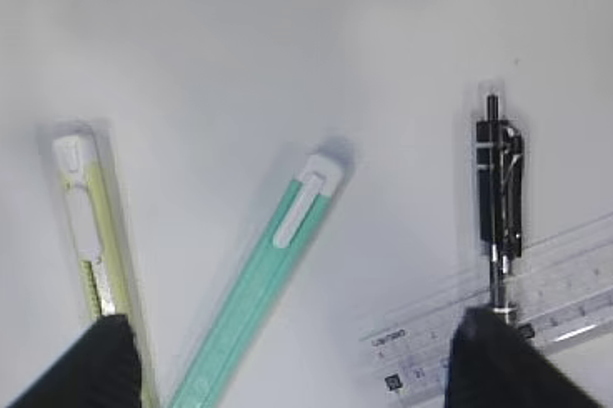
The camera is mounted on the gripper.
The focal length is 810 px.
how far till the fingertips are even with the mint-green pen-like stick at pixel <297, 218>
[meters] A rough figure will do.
0.16 meters
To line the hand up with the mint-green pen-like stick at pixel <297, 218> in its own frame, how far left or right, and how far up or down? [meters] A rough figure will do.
Right: 0.01 meters, then down: 0.07 meters
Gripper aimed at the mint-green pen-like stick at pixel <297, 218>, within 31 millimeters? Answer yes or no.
No
